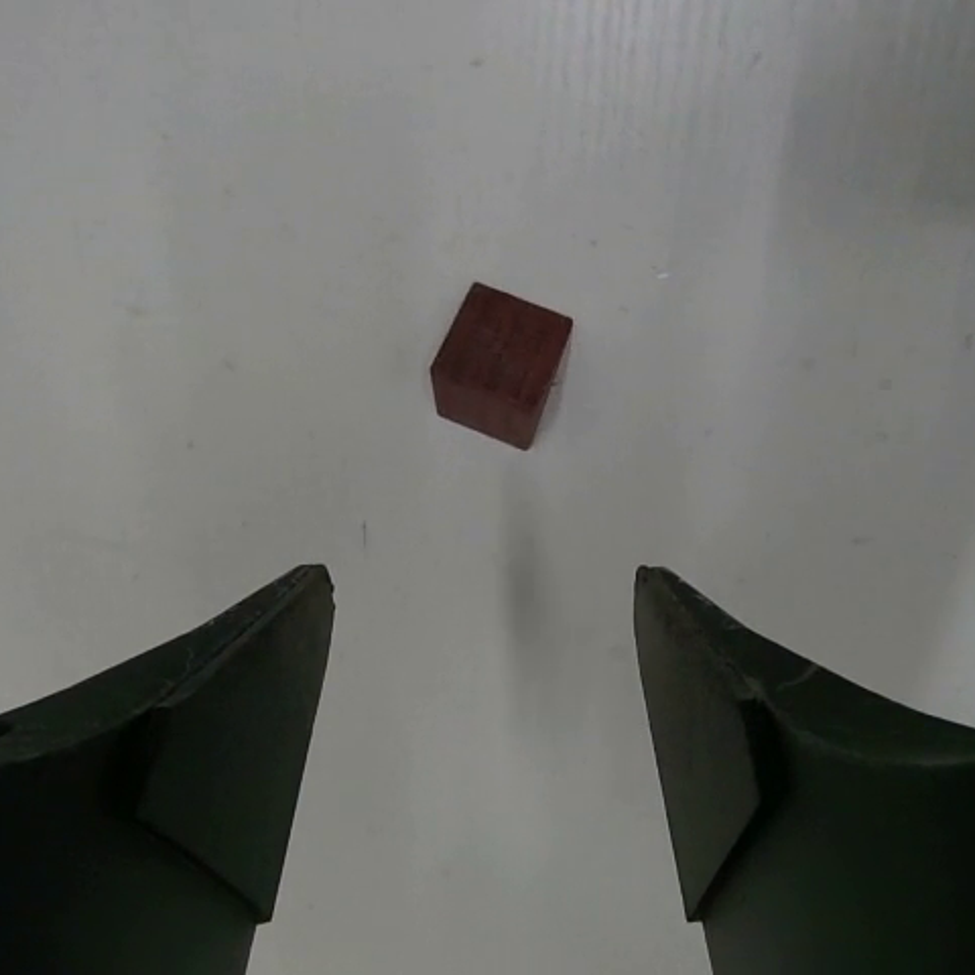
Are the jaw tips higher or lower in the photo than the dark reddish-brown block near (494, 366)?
lower

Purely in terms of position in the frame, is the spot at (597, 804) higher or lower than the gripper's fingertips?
lower

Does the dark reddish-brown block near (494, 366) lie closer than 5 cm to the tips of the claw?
no

